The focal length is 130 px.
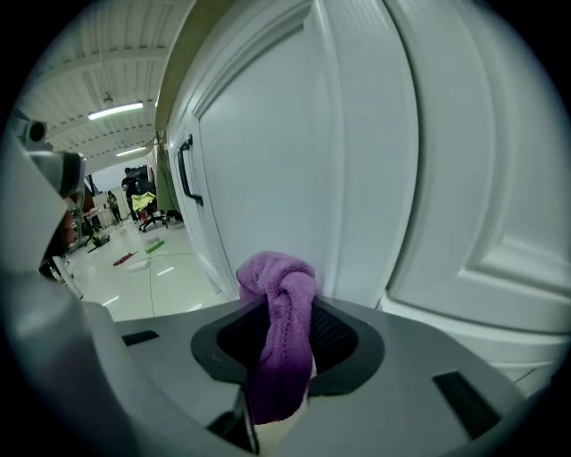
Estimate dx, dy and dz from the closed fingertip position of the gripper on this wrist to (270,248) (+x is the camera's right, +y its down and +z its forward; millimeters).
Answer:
(-10, -35, 18)

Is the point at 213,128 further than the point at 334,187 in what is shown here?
Yes

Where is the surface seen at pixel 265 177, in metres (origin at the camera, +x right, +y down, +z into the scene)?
(-0.018, -0.040, 0.098)

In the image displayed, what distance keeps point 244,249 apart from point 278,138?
0.129 metres

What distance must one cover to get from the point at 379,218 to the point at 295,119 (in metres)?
0.071

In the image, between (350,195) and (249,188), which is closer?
(350,195)

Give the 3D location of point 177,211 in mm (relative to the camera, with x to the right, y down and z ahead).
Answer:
(-1634, -261, 1657)

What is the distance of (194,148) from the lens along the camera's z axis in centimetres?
16.9

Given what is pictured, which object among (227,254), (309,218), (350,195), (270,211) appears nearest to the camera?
(350,195)

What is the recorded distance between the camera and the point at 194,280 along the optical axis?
0.676m

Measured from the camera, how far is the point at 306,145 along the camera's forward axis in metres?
0.068

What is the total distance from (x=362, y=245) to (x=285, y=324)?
0.077m

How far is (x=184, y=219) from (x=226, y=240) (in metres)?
0.365

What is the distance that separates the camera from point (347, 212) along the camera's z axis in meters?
0.065

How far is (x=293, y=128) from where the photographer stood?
0.227 feet

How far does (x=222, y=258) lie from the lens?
235mm

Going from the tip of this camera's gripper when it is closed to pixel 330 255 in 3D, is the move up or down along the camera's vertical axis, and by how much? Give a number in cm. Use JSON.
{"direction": "up", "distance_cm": 3.7}

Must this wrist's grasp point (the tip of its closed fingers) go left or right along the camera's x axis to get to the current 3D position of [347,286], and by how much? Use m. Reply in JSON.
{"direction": "right", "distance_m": 0.045}

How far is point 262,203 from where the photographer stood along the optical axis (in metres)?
0.110

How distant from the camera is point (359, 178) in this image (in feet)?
0.181

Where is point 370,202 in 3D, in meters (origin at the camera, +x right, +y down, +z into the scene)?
(0.038, -0.013, 0.055)

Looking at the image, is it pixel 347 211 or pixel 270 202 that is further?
pixel 270 202

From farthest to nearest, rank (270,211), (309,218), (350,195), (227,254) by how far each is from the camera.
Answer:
(227,254) > (270,211) > (309,218) > (350,195)

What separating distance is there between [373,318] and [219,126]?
8.43 inches

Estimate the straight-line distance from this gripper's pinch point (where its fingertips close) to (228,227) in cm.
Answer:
11.5

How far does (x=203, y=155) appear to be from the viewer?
0.162 m

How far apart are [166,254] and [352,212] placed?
1.473m
